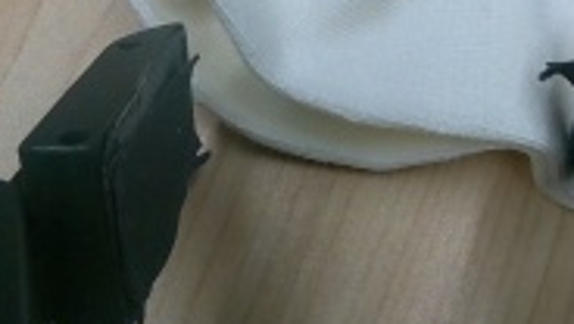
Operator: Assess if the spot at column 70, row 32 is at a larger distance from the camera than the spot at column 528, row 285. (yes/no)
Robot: Yes
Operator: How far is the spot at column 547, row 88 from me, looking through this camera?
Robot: 9.3 centimeters
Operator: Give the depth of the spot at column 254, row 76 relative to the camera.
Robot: 9.7 centimeters
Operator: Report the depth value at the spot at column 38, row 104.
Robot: 11.5 centimeters
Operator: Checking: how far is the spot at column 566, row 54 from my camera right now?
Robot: 9.7 centimeters
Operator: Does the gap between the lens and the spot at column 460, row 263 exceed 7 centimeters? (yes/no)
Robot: Yes
